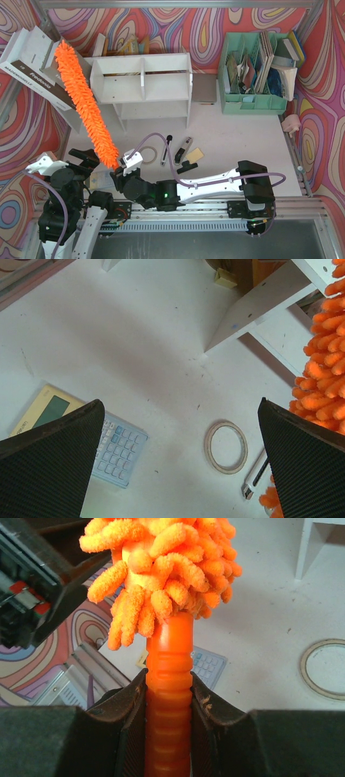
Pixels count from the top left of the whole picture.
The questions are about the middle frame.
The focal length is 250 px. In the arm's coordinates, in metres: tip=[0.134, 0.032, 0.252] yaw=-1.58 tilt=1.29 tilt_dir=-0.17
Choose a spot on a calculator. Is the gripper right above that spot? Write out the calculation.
Calculator: pixel (117, 451)
Spot straight below the gripper: (95, 442)
Offset right in the image ≈ 0.029 m
Offset up in the image ≈ -0.011 m
Image right, in the arm's axes = (cos(yaw), sin(yaw)) = (cos(-1.58), sin(-1.58)) = (-0.009, -1.000)
Image up, in the arm's axes = (-sin(yaw), cos(yaw)) = (1.000, -0.009)
Move = offset right · image right + offset up · image up = 0.029 · (-0.009, -1.000) + (-0.011) · (1.000, -0.009) = (-0.011, -0.029) m
Target = tip + move = (0.134, 0.032) + (-0.011, -0.029) = (0.123, 0.003) m
Distance to move = √((-0.011)² + (-0.029)²) = 0.031 m
Lined up (within 0.02 m)? 0.031 ≥ 0.02, so no
